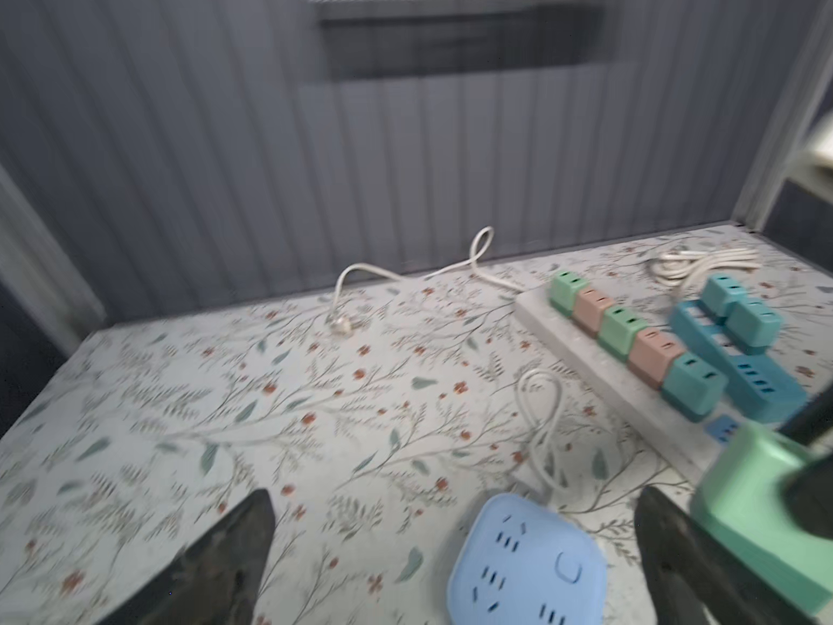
Cam view up-or-down from the gripper's centerline for the green plug: down
distance from fingertips to the white power strip near (567,337): 37.2 cm
end effector tip to the block distance: 31.9 cm
the green plug left/right of gripper: right
forward gap from the fingertips along the approach axis to the blue strip near (741,364): 25.8 cm
TCP lateral offset to the blue strip near (741,364): right 31.6 cm
